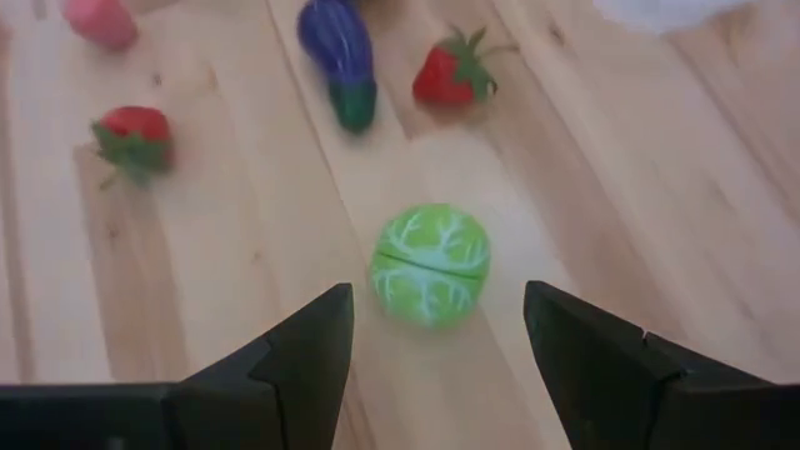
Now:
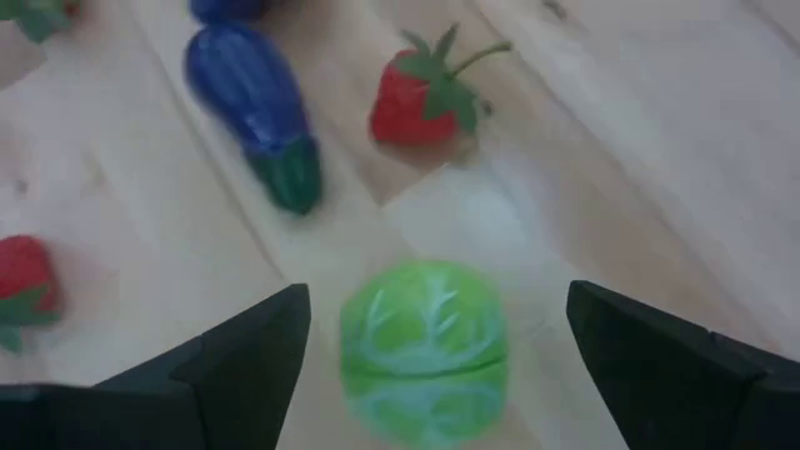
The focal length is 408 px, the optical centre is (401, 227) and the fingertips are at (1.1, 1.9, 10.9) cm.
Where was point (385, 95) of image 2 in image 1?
[429, 63]
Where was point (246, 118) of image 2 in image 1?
[336, 57]
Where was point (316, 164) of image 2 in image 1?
[373, 99]
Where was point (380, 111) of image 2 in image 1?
[423, 76]
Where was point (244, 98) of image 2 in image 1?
[337, 44]
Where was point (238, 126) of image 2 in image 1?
[326, 62]
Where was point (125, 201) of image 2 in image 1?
[229, 103]
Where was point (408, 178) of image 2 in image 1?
[431, 127]
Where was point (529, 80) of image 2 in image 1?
[528, 75]
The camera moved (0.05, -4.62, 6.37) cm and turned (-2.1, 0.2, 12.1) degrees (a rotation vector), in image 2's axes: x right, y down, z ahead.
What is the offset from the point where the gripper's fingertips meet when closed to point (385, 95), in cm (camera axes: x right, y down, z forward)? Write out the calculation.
In image 1: (429, 63)
Lens distortion: small
With the camera's turn undone = (429, 63) rotated by (2.1, -0.2, -12.1) degrees = (391, 43)
Shift in y = 43 - 95 = -52 px
Pixels from centre = 43 - 227 = -184 px
Depth = (focal length * move down - pixels from centre * move ahead) / shift = (408 * (-4.62) - (-184) * 6.37) / (-52) = (-1884.96 - (-1172.08)) / (-52) = -712.88 / (-52) = 13.7 cm
Right of the camera = (x - centre x) * depth / focal length = (385 - 401) * 13.7 / 408 = -0.5 cm
Down from the camera = (y - centre y) * depth / focal length = (95 - 227) * 13.7 / 408 = -4.4 cm
From the fingertips = (right, down, depth) - fingertips = (-0.5, -4.4, 13.7) - (1.1, 1.9, 10.9) = (-1.6, -6.3, 2.8) cm
Would closing now pinch that exact spot? no
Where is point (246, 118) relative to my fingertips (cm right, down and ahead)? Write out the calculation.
In image 1: (336, 57)
Lens distortion: small
With the camera's turn undone = (336, 57) rotated by (2.1, -0.2, -12.1) degrees = (297, 57)
Shift in y = 57 - 118 = -61 px
Pixels from centre = 57 - 227 = -170 px
Depth = (focal length * move down - pixels from centre * move ahead) / shift = (408 * (-4.62) - (-170) * 6.37) / (-61) = (-1884.96 - (-1082.9)) / (-61) = -802.06 / (-61) = 13.1 cm
Right of the camera = (x - centre x) * depth / focal length = (246 - 401) * 13.1 / 408 = -5.0 cm
Down from the camera = (y - centre y) * depth / focal length = (118 - 227) * 13.1 / 408 = -3.5 cm
From the fingertips = (right, down, depth) - fingertips = (-5.0, -3.5, 13.1) - (1.1, 1.9, 10.9) = (-6.1, -5.4, 2.2) cm
Would closing now pinch that exact spot? no
